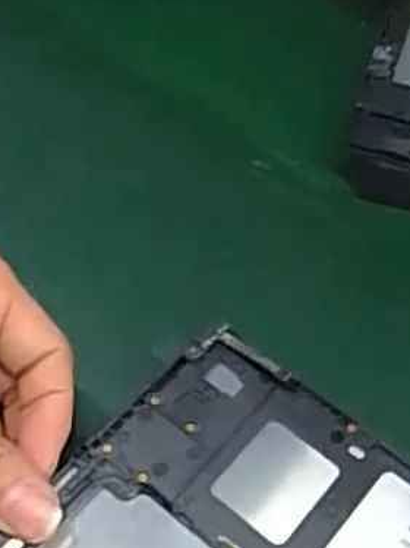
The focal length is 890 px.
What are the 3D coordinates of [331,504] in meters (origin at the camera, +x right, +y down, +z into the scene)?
(0.038, 0.068, 0.264)

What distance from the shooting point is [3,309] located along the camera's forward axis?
0.888 ft

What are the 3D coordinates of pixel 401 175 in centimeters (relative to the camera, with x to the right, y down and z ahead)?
(8.0, -4.0, 35.9)

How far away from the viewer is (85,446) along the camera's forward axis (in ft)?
0.898

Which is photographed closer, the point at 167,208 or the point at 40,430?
the point at 40,430

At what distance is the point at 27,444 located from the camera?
10.43 inches

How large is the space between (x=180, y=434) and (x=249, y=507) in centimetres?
3.1

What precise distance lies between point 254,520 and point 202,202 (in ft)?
0.531

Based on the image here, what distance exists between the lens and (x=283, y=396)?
283mm

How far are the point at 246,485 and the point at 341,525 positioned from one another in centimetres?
3.0

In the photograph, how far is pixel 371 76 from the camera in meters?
0.389

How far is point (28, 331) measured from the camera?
10.78 inches

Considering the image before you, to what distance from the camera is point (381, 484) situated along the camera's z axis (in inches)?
10.54

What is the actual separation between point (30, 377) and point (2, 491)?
0.124ft

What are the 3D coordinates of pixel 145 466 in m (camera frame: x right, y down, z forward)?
(-0.018, 0.058, 0.271)

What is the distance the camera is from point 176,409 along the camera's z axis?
0.282 m

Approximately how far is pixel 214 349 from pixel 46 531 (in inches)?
3.04

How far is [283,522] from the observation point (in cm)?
26.0

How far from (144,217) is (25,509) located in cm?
17.0

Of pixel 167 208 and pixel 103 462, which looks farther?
pixel 167 208
